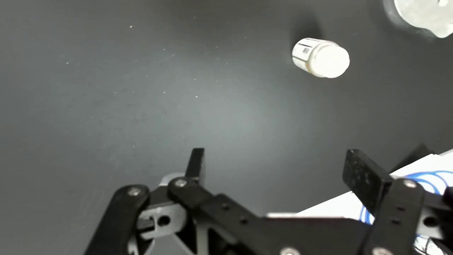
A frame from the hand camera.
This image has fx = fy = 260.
bottle pixel	(320,58)
